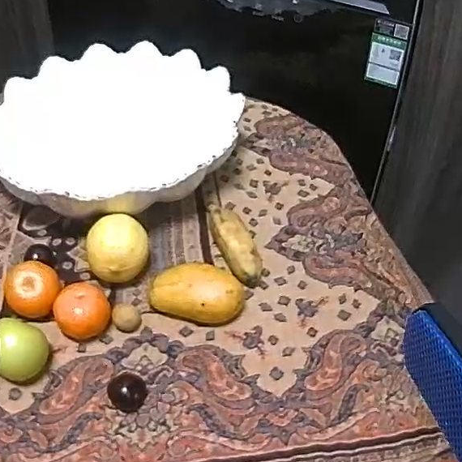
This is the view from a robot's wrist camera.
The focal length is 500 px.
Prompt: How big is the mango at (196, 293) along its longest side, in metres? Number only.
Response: 0.077

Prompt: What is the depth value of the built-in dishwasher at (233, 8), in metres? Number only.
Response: 0.649

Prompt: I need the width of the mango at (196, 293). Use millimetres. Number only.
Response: 49

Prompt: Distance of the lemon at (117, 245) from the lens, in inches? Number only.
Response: 15.8

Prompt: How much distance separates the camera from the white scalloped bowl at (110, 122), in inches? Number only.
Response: 23.7

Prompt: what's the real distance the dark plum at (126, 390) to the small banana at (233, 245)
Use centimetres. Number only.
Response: 15.9

